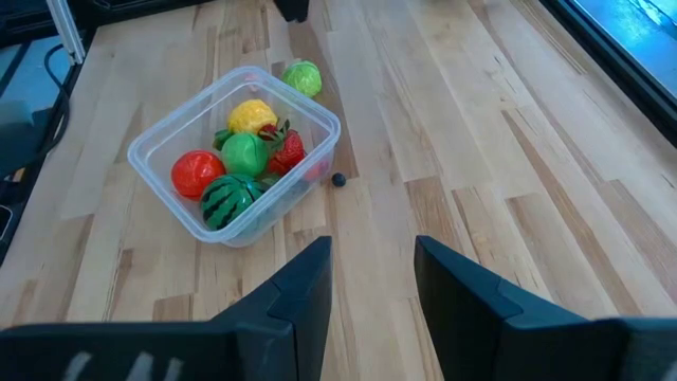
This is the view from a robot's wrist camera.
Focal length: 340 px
<question>Which way would a fan aimed from the red tomato-like ball at (x=198, y=167) at the tiny dark ball at (x=336, y=179) push the air, left or right as seen by the camera?</question>
<answer>Right</answer>
<question>If a banner gradually covered the image from the top down, which of the yellow fruit at (x=252, y=114) or the tiny dark ball at (x=336, y=179) would be hidden first?</question>
<answer>The yellow fruit</answer>
<question>Which side of the tiny dark ball at (x=336, y=179), left or right from the camera's view, is nearer to the striped watermelon ball at (x=234, y=191) for a hand to reach in?</question>
<answer>Left</answer>
